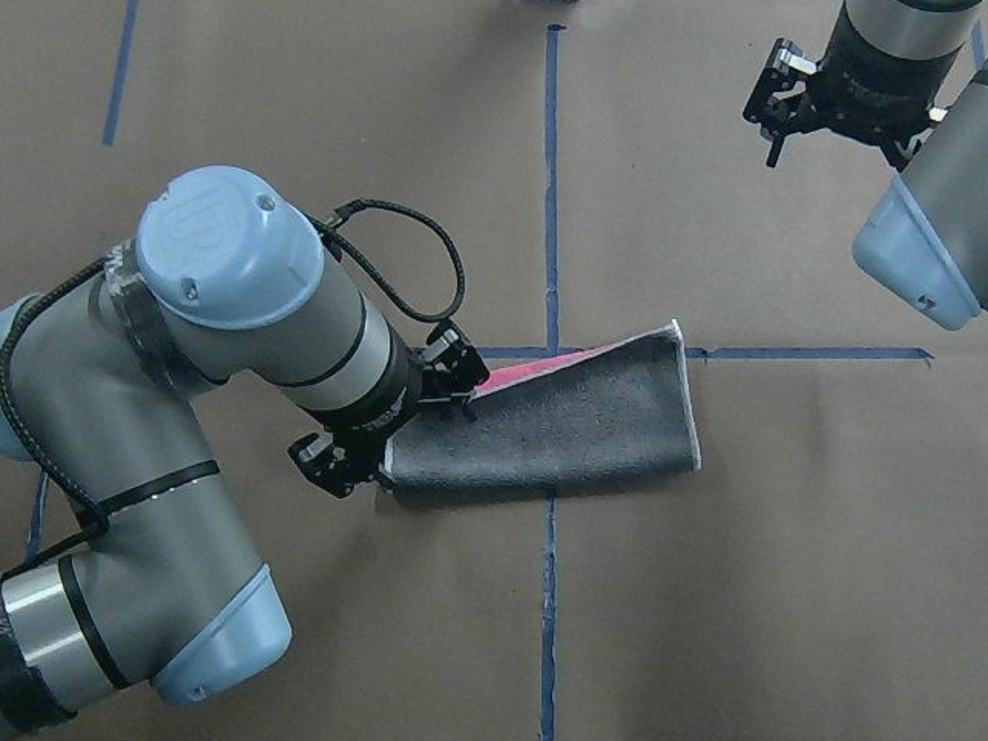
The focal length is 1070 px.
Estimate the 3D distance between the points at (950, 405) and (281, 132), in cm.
63.6
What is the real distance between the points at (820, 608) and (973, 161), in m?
0.394
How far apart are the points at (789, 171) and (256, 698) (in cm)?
63.9
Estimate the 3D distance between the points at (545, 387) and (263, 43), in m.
0.450
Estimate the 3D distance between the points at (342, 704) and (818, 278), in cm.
52.9
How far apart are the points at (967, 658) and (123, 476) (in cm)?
60.6
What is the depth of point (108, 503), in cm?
53.3
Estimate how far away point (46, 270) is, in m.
0.922
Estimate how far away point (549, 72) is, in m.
0.996
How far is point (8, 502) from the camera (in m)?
0.851
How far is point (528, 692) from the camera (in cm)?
79.6
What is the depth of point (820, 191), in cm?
95.6
